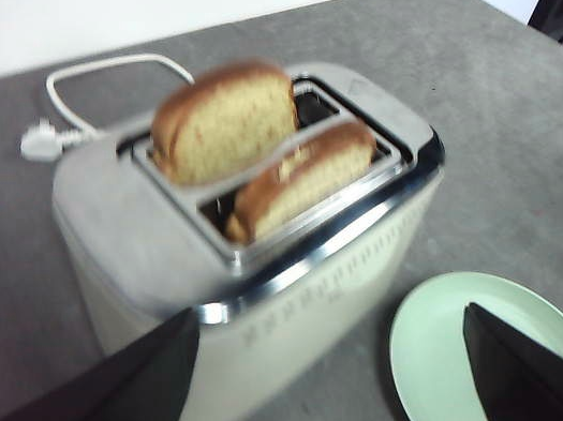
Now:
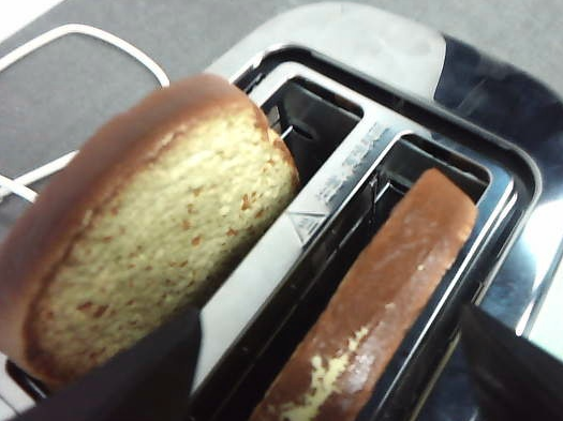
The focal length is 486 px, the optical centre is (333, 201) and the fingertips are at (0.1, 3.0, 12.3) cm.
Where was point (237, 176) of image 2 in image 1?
[272, 113]
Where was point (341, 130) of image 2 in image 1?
[325, 118]
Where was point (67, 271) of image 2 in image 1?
[202, 105]
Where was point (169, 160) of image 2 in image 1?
[253, 84]
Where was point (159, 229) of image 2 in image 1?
[235, 114]
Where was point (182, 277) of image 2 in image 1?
[230, 152]
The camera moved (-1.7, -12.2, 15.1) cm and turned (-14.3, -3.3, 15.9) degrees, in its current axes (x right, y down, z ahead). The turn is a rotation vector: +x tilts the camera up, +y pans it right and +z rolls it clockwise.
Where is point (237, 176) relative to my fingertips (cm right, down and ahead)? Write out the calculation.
In image 1: (272, 113)
Lens distortion: small
Without the rotation = (272, 113) rotated by (14.3, 3.3, -15.9) degrees = (256, 0)
Disparity in y = 0 - 176 = -176 px
Pixels from centre = 0 - 201 = -201 px
Depth = (focal length * move down - pixels from centre * move ahead) / disparity = (486 * (-12.2) - (-201) * 15.1) / (-176) = (-5929.2 - (-3035.1)) / (-176) = -2894.1 / (-176) = 16.4 cm
Right of the camera = (x - centre x) * depth / focal length = (237 - 333) * 16.4 / 486 = -3.2 cm
Down from the camera = (y - centre y) * depth / focal length = (176 - 201) * 16.4 / 486 = -0.8 cm
From the fingertips = (right, down, depth) - fingertips = (-3.2, -0.8, 16.4) - (0.1, 3.0, 12.3) = (-3.3, -3.8, 4.1) cm
Between the fingers? no
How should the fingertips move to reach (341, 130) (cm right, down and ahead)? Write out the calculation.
In image 1: (325, 118)
Lens distortion: small
Without the rotation = (325, 118) rotated by (14.3, 3.3, -15.9) degrees = (311, -12)
Disparity in y = -12 - 130 = -142 px
Pixels from centre = -12 - 201 = -213 px
Depth = (focal length * move down - pixels from centre * move ahead) / disparity = (486 * (-12.2) - (-213) * 15.1) / (-142) = (-5929.2 - (-3216.3)) / (-142) = -2712.9 / (-142) = 19.1 cm
Right of the camera = (x - centre x) * depth / focal length = (341 - 333) * 19.1 / 486 = 0.3 cm
Down from the camera = (y - centre y) * depth / focal length = (130 - 201) * 19.1 / 486 = -2.8 cm
From the fingertips = (right, down, depth) - fingertips = (0.3, -2.8, 19.1) - (0.1, 3.0, 12.3) = (0.2, -5.8, 6.8) cm
Between the fingers? no
